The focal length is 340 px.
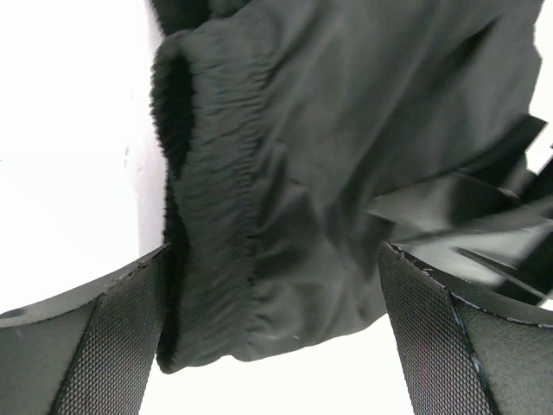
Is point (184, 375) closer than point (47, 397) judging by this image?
No

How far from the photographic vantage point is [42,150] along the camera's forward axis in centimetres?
13.0

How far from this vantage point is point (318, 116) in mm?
182

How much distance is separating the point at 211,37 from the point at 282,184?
72mm

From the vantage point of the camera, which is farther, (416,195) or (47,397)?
(416,195)

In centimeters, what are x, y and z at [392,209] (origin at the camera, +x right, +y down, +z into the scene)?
(7.6, 0.1, 22.3)

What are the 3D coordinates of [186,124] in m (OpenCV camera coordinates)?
(-0.035, -0.032, 0.126)

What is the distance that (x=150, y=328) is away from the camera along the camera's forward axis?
120 mm

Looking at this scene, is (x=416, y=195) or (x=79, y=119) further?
(x=416, y=195)

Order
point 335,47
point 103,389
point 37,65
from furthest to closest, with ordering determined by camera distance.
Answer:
1. point 335,47
2. point 37,65
3. point 103,389

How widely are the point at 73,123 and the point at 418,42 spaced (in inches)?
8.47

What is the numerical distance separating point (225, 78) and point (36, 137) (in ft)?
0.25

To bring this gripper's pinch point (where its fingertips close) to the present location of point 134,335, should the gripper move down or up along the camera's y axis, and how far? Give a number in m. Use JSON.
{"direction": "down", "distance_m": 0.024}

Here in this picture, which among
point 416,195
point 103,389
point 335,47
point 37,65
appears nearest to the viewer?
point 103,389

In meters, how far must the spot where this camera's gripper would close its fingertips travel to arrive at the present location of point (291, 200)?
0.03

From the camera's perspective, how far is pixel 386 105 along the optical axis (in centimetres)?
21.9

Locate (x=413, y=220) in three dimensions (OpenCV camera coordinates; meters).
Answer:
(0.089, 0.008, 0.221)

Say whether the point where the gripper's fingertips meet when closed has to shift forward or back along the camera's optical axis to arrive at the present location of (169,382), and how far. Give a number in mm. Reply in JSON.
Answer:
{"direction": "forward", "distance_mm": 35}

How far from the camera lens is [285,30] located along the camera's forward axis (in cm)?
15.7

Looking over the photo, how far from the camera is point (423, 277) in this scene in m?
0.10

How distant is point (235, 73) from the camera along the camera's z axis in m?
0.13

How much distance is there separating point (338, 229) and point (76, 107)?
0.15 metres

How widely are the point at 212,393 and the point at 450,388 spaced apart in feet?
0.53

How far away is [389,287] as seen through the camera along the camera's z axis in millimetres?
135

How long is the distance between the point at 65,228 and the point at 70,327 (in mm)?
79

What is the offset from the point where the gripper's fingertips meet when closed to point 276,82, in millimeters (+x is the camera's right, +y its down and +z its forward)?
(1, -77, 8)

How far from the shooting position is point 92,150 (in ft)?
0.46
